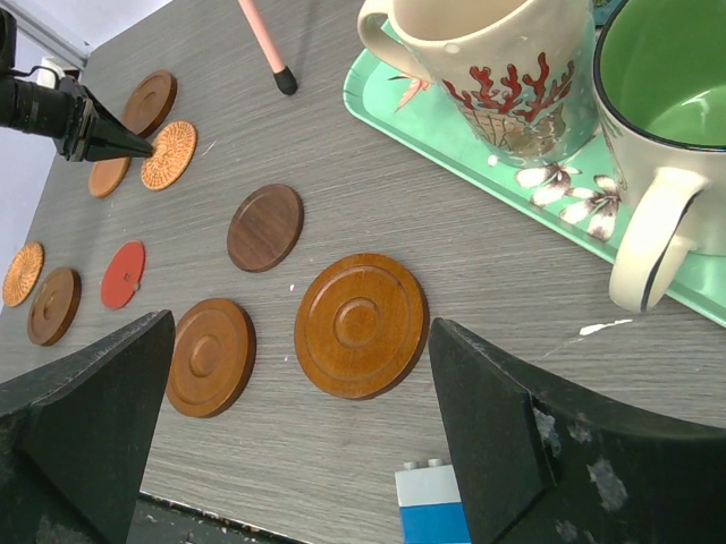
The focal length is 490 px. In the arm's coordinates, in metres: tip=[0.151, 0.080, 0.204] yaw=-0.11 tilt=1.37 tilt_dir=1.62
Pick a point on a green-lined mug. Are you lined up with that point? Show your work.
Green-lined mug: pixel (690, 70)
Spot straight below the gripper: (498, 413)
Error right in the picture ≈ 0.136 m
Error up in the picture ≈ 0.160 m
Picture right, in the arm's axes = (cos(yaw), sin(yaw)) = (cos(-0.11), sin(-0.11)) = (0.994, -0.110)
Picture up, in the arm's axes = (-sin(yaw), cos(yaw)) = (0.110, 0.994)
Move = error right * picture right + error up * picture up = 0.136 * (0.994, -0.110) + 0.160 * (0.110, 0.994) = (0.153, 0.144) m
New position = tip + move = (0.151, 0.080) + (0.153, 0.144) = (0.304, 0.224) m
Distance to move = sqrt(0.153^2 + 0.144^2) = 0.210 m
Lined up (within 0.02 m)? 0.210 >= 0.02, so no
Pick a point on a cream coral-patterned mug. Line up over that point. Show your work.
Cream coral-patterned mug: pixel (503, 50)
Spot straight below the gripper: (498, 413)
Error right in the picture ≈ 0.063 m
Error up in the picture ≈ 0.143 m
Picture right, in the arm's axes = (cos(yaw), sin(yaw)) = (cos(-0.11), sin(-0.11)) = (0.994, -0.110)
Picture up, in the arm's axes = (-sin(yaw), cos(yaw)) = (0.110, 0.994)
Move = error right * picture right + error up * picture up = 0.063 * (0.994, -0.110) + 0.143 * (0.110, 0.994) = (0.078, 0.135) m
New position = tip + move = (0.151, 0.080) + (0.078, 0.135) = (0.229, 0.215) m
Distance to move = sqrt(0.078^2 + 0.135^2) = 0.156 m
Lined up already (within 0.02 m)? 0.156 >= 0.02, so no
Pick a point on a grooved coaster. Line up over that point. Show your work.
Grooved coaster: pixel (362, 312)
Spot straight below the gripper: (498, 413)
Error right in the picture ≈ -0.086 m
Error up in the picture ≈ 0.081 m
Picture right, in the arm's axes = (cos(yaw), sin(yaw)) = (cos(-0.11), sin(-0.11)) = (0.994, -0.110)
Picture up, in the arm's axes = (-sin(yaw), cos(yaw)) = (0.110, 0.994)
Move = error right * picture right + error up * picture up = -0.086 * (0.994, -0.110) + 0.081 * (0.110, 0.994) = (-0.077, 0.090) m
New position = tip + move = (0.151, 0.080) + (-0.077, 0.090) = (0.074, 0.170) m
Distance to move = sqrt((-0.077)^2 + 0.090^2) = 0.118 m
Lined up already (within 0.02 m)? 0.118 >= 0.02, so no
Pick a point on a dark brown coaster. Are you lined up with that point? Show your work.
Dark brown coaster: pixel (269, 215)
Spot straight below the gripper: (498, 413)
Error right in the picture ≈ -0.181 m
Error up in the picture ≈ 0.196 m
Picture right, in the arm's axes = (cos(yaw), sin(yaw)) = (cos(-0.11), sin(-0.11)) = (0.994, -0.110)
Picture up, in the arm's axes = (-sin(yaw), cos(yaw)) = (0.110, 0.994)
Move = error right * picture right + error up * picture up = -0.181 * (0.994, -0.110) + 0.196 * (0.110, 0.994) = (-0.158, 0.215) m
New position = tip + move = (0.151, 0.080) + (-0.158, 0.215) = (-0.007, 0.295) m
Distance to move = sqrt((-0.158)^2 + 0.215^2) = 0.267 m
Lined up (within 0.02 m)? 0.267 >= 0.02, so no
